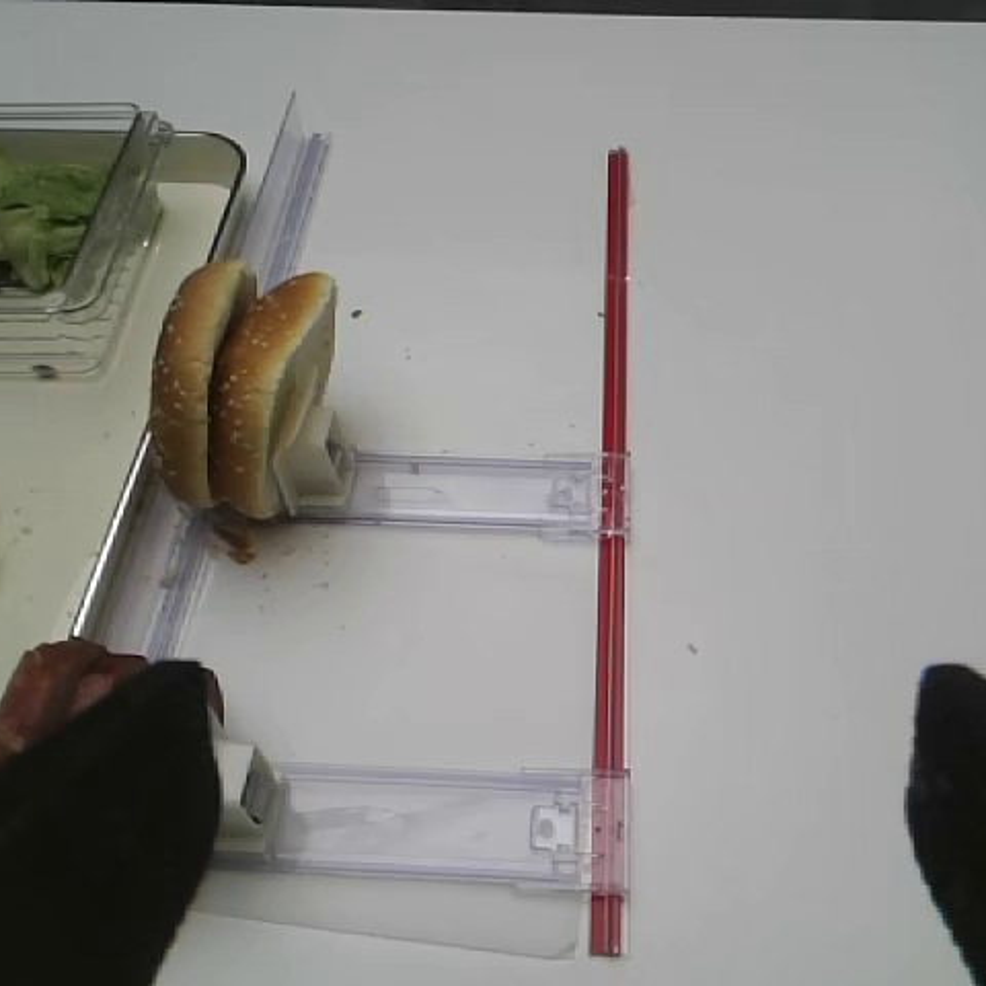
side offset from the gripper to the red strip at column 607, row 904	right by 14 millimeters
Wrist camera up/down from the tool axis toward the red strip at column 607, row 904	down
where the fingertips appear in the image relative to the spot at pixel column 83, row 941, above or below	above
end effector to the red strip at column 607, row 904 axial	143 millimeters
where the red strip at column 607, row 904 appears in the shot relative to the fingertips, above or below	below
